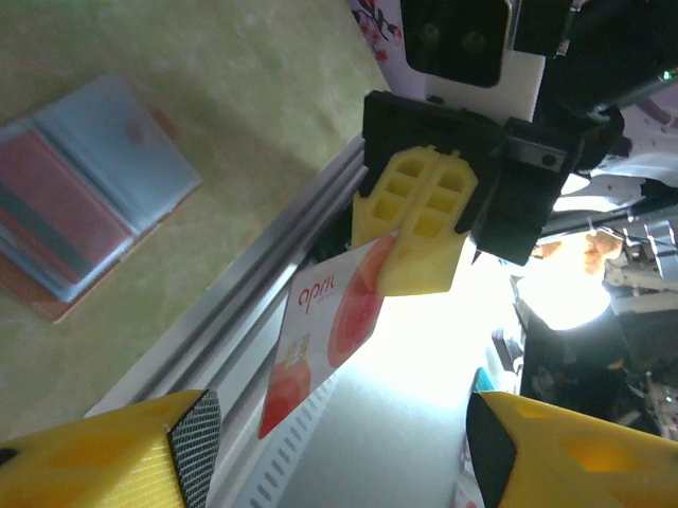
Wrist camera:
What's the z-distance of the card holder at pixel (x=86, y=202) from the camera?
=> Looking through the camera, the card holder at pixel (x=86, y=202) is about 269 millimetres away.
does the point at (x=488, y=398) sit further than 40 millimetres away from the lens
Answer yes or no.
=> yes
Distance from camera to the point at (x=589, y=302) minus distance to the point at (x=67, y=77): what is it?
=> Seen from the camera, the point at (x=589, y=302) lies further off than the point at (x=67, y=77) by about 527 millimetres.
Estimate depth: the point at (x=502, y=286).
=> The point at (x=502, y=286) has a depth from the camera of 930 millimetres.
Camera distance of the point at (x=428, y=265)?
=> From where the picture was taken, the point at (x=428, y=265) is about 163 millimetres away.
